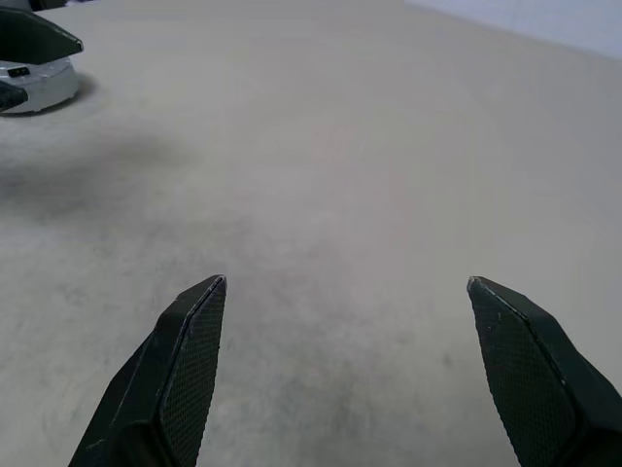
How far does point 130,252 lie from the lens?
228mm

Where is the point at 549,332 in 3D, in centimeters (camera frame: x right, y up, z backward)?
(4.7, -1.9, -7.4)

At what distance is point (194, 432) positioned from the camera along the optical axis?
2.92 inches

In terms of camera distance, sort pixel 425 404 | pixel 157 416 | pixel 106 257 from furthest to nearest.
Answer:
pixel 106 257 → pixel 425 404 → pixel 157 416

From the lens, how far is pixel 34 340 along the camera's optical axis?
183mm

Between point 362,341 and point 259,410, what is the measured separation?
0.058 metres

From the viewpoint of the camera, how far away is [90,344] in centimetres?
18.2

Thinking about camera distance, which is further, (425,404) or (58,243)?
(58,243)

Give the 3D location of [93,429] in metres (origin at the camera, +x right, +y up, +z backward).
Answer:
(-0.034, -0.031, -0.061)

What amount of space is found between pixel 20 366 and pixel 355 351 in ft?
0.507

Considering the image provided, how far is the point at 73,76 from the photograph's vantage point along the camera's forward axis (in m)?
0.342

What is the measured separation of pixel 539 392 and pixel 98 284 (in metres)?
0.210

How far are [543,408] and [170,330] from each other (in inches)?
2.82

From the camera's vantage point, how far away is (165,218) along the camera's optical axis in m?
0.251

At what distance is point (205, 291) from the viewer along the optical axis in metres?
0.094

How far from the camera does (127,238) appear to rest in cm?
23.6

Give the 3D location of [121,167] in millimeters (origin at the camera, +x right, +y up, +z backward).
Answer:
(-141, 50, -293)

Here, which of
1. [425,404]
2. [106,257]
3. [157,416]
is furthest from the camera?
[106,257]

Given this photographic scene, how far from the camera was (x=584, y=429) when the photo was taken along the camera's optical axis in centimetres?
6.0

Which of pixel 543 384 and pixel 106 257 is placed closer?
pixel 543 384

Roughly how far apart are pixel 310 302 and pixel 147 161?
184mm

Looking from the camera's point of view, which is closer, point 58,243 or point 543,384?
point 543,384

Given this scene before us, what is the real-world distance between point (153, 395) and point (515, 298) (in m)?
0.078
